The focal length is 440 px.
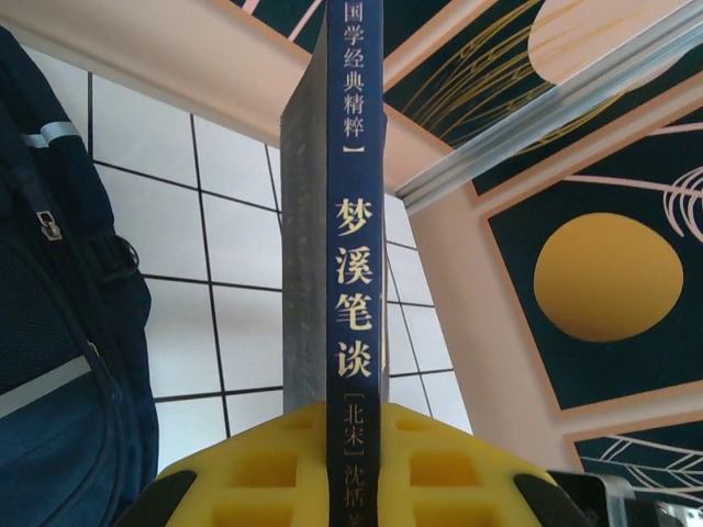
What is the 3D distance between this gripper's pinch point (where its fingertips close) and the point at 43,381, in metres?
0.193

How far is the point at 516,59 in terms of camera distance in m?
0.561

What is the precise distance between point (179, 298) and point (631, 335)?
0.551 meters

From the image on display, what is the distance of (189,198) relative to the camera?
418 mm

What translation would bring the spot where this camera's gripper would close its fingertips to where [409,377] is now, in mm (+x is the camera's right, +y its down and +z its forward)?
(76, 109, 466)

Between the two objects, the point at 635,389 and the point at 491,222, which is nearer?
the point at 635,389

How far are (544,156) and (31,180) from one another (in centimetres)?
65.0

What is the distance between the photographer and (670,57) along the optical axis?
56.8cm

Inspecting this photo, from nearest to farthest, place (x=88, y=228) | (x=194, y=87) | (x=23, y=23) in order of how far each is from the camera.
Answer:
(x=88, y=228) → (x=23, y=23) → (x=194, y=87)

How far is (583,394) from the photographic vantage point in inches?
23.07

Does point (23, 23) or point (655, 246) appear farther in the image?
point (655, 246)

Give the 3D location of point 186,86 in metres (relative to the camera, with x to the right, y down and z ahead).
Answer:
(-0.176, -0.194, 0.464)

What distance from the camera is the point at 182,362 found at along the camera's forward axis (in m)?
0.346

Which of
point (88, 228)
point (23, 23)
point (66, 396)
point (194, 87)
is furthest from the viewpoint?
point (194, 87)

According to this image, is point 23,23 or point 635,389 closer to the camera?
point 23,23

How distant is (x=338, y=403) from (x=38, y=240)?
0.261m

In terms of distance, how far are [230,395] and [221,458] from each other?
0.316m

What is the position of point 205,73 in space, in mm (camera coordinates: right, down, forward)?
(-154, -207, 463)

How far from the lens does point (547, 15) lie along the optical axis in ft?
1.662

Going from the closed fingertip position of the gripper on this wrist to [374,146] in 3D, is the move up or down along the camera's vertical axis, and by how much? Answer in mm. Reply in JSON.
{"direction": "up", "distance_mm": 54}

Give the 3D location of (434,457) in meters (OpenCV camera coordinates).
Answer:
(0.014, 0.031, 0.071)

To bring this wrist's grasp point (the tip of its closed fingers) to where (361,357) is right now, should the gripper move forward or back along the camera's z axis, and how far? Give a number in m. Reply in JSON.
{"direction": "back", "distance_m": 0.022}

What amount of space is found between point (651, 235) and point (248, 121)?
1.764ft

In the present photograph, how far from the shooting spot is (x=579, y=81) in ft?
2.024

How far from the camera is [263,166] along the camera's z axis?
20.43 inches

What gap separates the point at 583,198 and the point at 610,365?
0.235m

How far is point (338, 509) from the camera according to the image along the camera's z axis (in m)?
0.070
